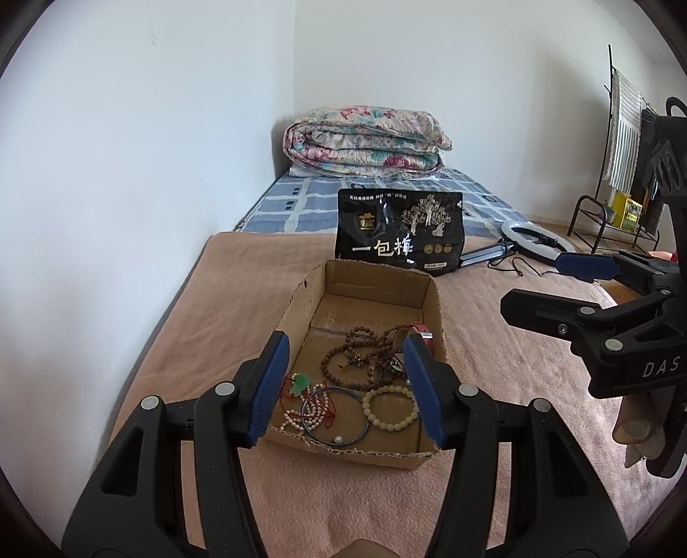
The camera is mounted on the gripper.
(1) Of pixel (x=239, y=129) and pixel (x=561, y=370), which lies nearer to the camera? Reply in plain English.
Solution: That would be pixel (x=561, y=370).
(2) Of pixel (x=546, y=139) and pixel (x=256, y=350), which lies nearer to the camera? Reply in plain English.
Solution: That would be pixel (x=256, y=350).
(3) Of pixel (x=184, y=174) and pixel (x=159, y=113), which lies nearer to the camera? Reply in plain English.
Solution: That would be pixel (x=159, y=113).
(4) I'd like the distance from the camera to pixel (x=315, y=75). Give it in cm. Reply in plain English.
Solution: Its depth is about 120.7 cm.
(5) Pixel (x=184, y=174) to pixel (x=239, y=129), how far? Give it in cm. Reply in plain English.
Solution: My estimate is 31.5 cm.
